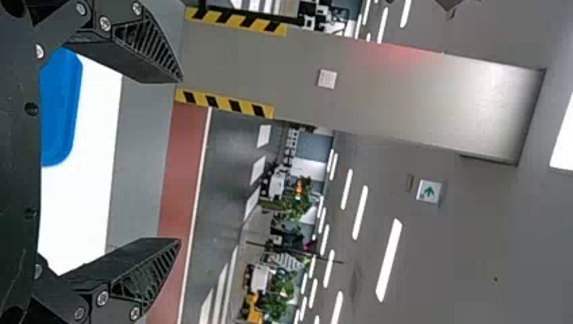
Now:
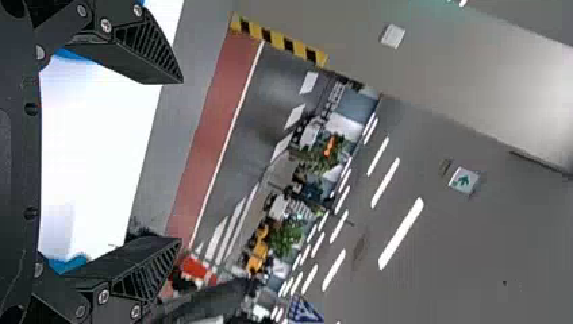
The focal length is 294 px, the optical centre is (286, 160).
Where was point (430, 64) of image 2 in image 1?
[366, 95]
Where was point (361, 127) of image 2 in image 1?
[324, 165]
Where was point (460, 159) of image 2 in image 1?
[419, 173]
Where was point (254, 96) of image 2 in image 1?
[213, 159]
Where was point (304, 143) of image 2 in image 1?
[274, 194]
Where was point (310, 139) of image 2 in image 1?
[278, 188]
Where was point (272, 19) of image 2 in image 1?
[214, 86]
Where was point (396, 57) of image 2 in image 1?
[336, 96]
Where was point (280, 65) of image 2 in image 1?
[232, 125]
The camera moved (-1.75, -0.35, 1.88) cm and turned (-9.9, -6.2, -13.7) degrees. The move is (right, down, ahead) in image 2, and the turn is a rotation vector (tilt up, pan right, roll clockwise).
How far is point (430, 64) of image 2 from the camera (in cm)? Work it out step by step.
In image 1: (366, 95)
Lens distortion: small
With the camera's turn undone = (366, 95) rotated by (9.9, 6.2, 13.7) degrees = (427, 63)
Shift in x = 427 - 430 = -3 px, too small to triangulate
Depth: about 200.5 cm
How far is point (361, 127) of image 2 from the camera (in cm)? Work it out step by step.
In image 1: (324, 165)
Lens distortion: small
With the camera's turn undone = (324, 165) rotated by (9.9, 6.2, 13.7) degrees = (361, 127)
Shift in x = 361 - 361 = 0 px, too small to triangulate
Depth: about 1415.7 cm
